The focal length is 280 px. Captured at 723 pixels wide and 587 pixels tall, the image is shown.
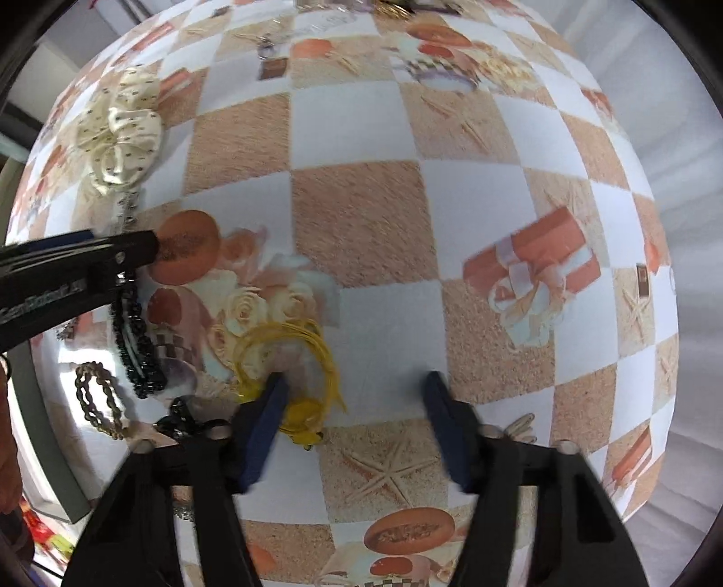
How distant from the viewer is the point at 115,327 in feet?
0.39

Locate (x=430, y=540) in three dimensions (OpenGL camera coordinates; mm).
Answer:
(46, -142, -121)

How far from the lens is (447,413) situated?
0.293 feet

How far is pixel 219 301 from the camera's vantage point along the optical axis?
0.13 metres

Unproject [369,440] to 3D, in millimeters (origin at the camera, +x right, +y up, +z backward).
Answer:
(8, -65, -125)

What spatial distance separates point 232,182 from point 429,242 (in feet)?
0.36

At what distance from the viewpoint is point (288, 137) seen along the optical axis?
13.1 centimetres

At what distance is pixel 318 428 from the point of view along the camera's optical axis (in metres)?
0.12

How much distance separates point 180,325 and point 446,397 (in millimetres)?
132

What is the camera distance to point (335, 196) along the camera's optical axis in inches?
5.09

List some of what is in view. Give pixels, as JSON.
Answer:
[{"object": "scrunchie", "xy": [120, 131]}, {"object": "yellow cord ornament", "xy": [294, 366]}]

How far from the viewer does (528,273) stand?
0.13m

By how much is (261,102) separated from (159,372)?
0.17 meters

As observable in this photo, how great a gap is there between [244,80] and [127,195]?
0.11m

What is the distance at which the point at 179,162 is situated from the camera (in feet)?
0.43
